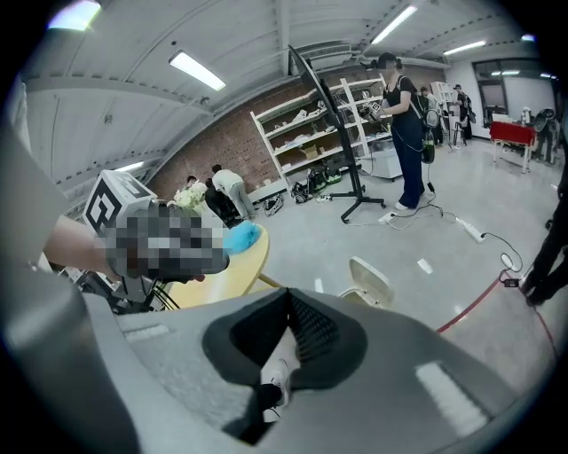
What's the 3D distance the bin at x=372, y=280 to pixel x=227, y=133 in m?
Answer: approx. 3.94 m
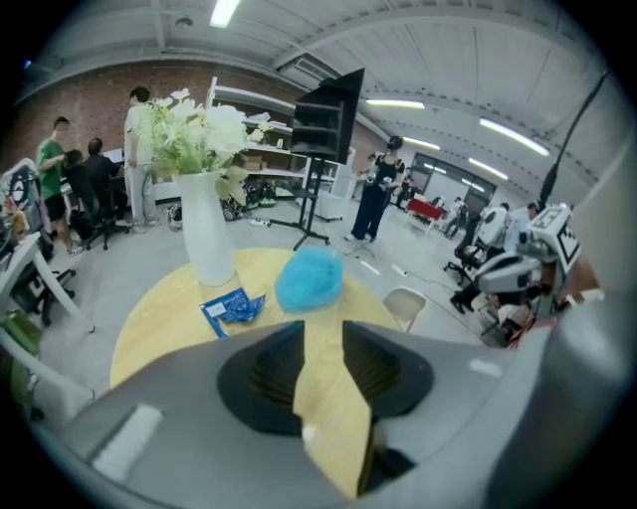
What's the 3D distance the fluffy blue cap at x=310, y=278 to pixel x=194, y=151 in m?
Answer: approx. 0.28 m
